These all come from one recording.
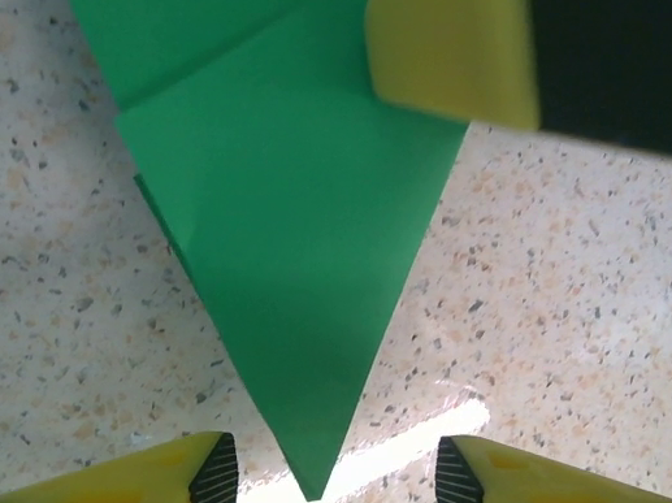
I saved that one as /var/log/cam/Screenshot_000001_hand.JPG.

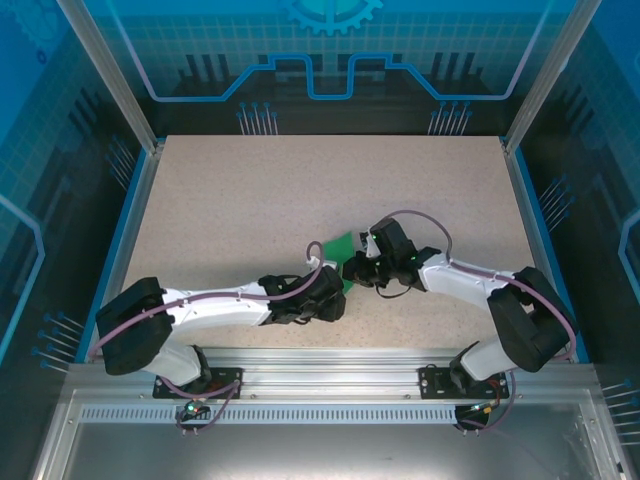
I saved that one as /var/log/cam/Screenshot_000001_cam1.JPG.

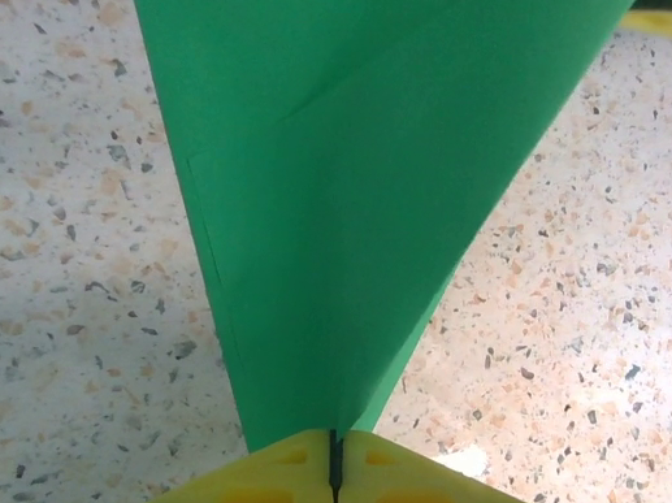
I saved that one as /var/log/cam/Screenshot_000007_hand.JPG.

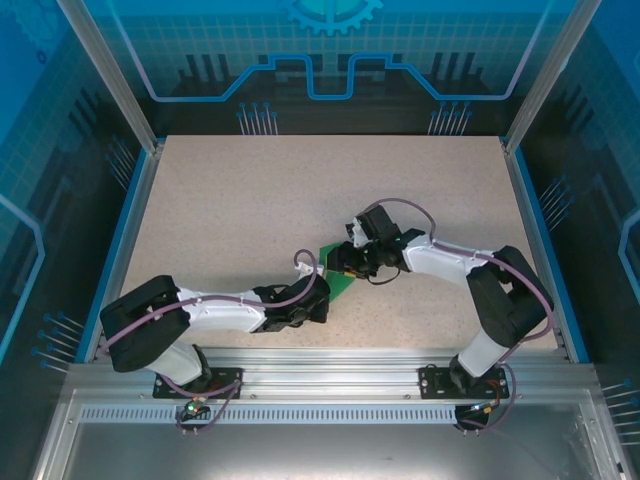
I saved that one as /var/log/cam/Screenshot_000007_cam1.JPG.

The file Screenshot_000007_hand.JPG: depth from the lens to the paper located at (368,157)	0.104 metres.
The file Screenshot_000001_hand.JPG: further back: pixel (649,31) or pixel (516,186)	Pixel (516,186).
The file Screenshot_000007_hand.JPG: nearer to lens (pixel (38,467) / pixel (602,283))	Pixel (38,467).
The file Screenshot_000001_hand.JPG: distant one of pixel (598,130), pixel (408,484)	Pixel (408,484).
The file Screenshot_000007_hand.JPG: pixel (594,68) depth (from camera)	0.145 metres.
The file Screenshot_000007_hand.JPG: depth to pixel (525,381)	0.124 metres.
